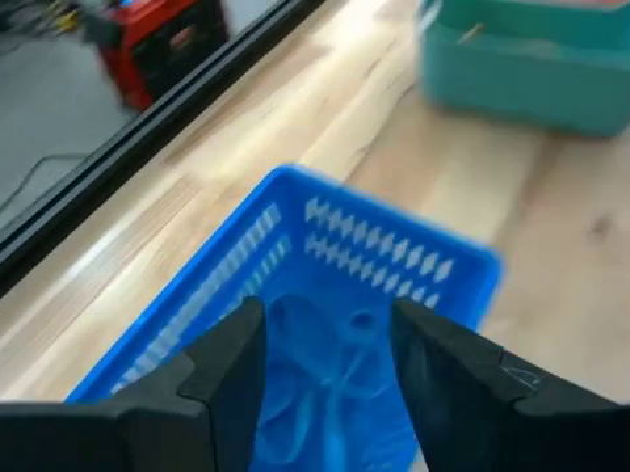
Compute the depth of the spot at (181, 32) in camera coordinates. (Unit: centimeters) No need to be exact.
149 centimeters.
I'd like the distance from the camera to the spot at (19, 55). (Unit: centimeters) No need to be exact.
199 centimeters.
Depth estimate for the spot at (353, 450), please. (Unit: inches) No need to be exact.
7 inches.
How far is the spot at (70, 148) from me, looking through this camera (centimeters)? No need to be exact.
158 centimeters.
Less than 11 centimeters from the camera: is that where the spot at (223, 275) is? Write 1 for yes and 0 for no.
0
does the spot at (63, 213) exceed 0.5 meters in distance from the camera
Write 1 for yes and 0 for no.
0
